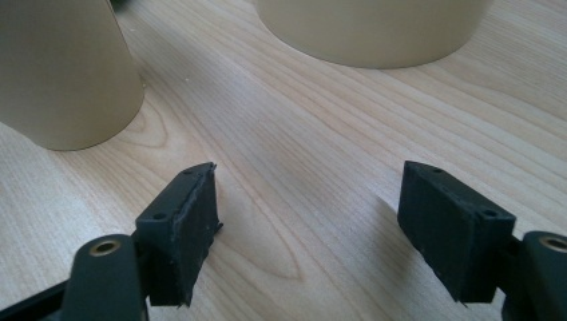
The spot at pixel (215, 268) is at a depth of 9.8 centimetres.
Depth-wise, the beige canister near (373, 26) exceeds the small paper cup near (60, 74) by 3.2 centimetres.
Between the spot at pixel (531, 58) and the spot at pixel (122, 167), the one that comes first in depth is the spot at pixel (122, 167).
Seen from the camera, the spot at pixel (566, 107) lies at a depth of 13.2 centimetres.
